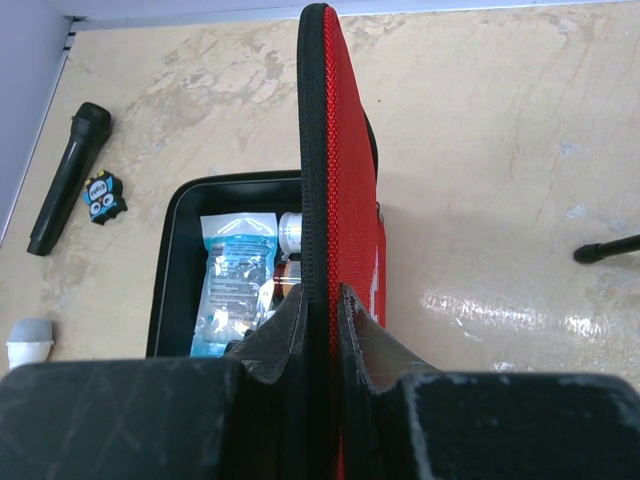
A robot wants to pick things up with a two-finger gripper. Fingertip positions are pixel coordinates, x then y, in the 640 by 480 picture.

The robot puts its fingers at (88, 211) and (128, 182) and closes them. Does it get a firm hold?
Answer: Yes

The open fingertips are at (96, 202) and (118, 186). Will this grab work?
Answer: No

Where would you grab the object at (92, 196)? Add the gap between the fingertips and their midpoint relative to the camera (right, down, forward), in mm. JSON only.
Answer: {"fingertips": [[85, 208], [126, 173]], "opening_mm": 81, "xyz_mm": [-320, -80, 564]}

